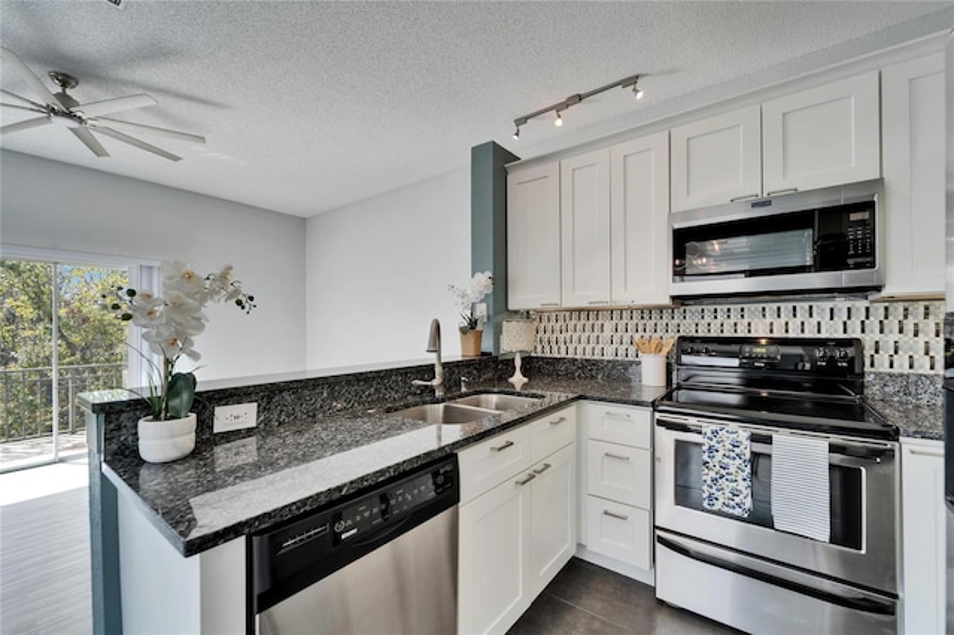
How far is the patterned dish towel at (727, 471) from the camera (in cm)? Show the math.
Edges: (725, 425), (727, 515)
True size ~ 37.2 cm
Size in the image = sqrt((727 - 725)**2 + (515 - 425)**2) = 90 px
Focal length ~ 390 px
Depth = focal length * true size / size in the image = 390 * 37.2 / 90 = 161.2 cm
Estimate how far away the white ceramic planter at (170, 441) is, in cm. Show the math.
Edges: (137, 438), (195, 438)
True size ~ 15.7 cm
Size in the image = 195 - 137 = 58 px
Depth = focal length * true size / size in the image = 390 * 15.7 / 58 = 105.6 cm
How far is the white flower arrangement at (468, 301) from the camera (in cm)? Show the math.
Edges: (478, 272), (477, 329)
True size ~ 35.9 cm
Size in the image = sqrt((478 - 477)**2 + (329 - 272)**2) = 57 px
Depth = focal length * true size / size in the image = 390 * 35.9 / 57 = 245.6 cm
